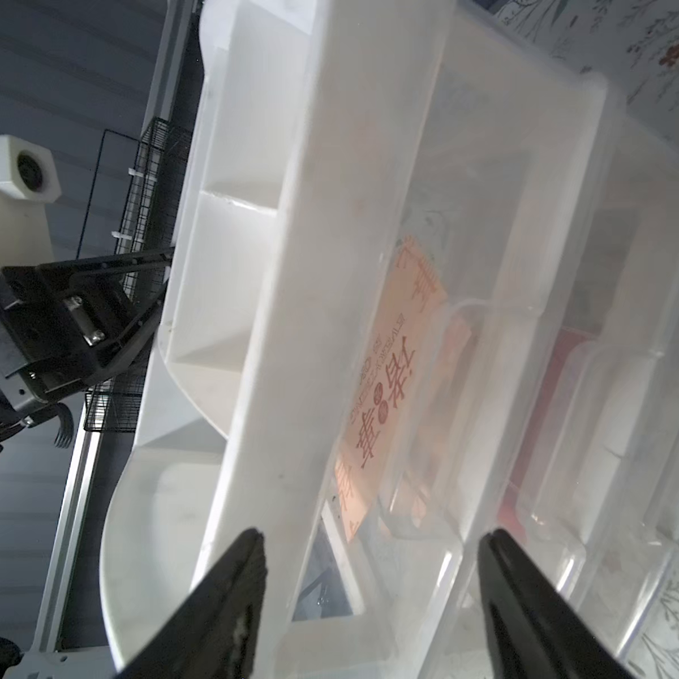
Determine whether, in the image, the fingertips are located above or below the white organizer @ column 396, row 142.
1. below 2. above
1.
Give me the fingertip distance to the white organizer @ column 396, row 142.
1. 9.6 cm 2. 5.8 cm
1.
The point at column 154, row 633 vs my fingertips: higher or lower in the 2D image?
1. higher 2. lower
2.
